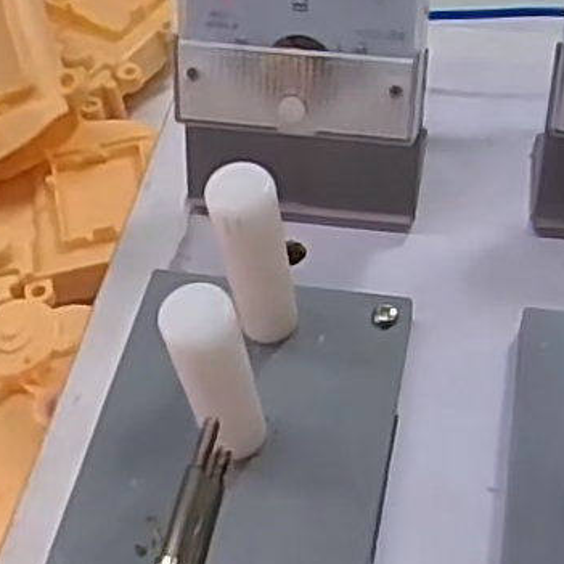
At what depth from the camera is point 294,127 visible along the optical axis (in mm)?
247

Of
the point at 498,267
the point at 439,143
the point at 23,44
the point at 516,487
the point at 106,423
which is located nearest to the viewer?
the point at 516,487

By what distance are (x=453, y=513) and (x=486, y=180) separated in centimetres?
10.2

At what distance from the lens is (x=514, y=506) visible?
8.00 inches

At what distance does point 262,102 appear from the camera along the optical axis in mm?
249

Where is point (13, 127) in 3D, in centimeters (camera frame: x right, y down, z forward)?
(-9.1, -5.2, 32.8)

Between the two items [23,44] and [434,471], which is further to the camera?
[23,44]

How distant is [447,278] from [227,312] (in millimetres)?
91

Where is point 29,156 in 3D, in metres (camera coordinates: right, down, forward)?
(-0.092, -0.046, 0.351)

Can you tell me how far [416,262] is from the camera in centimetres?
25.6

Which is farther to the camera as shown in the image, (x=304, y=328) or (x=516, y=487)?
(x=304, y=328)

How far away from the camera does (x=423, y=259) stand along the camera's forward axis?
257 mm

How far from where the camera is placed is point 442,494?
0.217m

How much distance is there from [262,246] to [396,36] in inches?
2.75

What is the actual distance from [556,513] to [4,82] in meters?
0.232

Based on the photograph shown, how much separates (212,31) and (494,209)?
9.1cm

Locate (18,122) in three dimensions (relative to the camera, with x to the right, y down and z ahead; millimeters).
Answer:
(-89, -54, 328)

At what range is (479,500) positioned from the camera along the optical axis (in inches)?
8.45

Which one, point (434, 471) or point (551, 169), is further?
point (551, 169)

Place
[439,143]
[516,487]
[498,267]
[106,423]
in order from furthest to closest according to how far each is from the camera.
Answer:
[439,143] → [498,267] → [106,423] → [516,487]

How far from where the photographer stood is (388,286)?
25.3cm

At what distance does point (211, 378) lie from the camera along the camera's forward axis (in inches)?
7.25

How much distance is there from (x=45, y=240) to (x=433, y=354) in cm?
15.4
